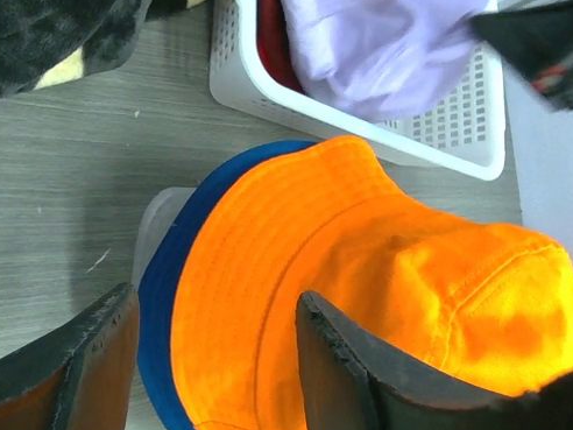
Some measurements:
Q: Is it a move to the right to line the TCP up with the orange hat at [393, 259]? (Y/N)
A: Y
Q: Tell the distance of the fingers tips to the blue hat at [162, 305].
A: Around 128 mm
